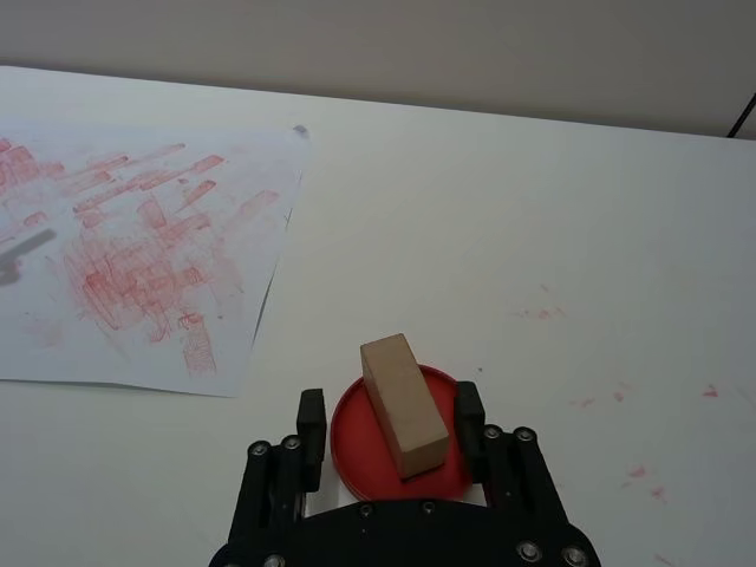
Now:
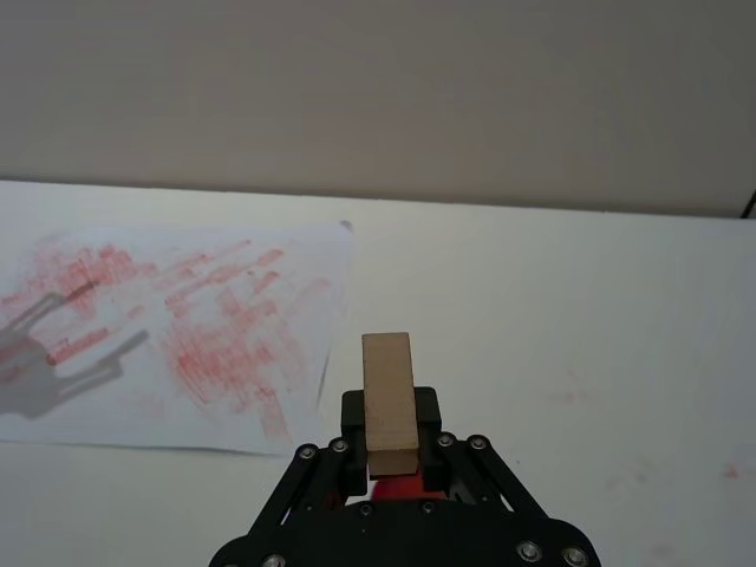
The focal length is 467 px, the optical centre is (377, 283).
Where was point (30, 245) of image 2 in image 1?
out of view
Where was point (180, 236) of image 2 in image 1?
[97, 134]
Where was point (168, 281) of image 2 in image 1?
[78, 186]
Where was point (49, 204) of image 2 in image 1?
out of view
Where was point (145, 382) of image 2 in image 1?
[41, 303]
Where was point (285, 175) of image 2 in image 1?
[230, 69]
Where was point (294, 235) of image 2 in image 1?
[238, 140]
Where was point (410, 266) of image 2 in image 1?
[374, 181]
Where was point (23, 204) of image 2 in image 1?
out of view
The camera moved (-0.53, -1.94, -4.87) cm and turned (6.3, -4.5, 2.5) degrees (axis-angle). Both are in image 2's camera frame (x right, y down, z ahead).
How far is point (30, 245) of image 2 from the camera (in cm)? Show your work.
Match in image 1: out of view, so can't triangulate
Estimated depth ≈ 40.1 cm
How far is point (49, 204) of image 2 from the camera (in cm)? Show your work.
Match in image 1: out of view, so can't triangulate
Estimated depth ≈ 43.7 cm
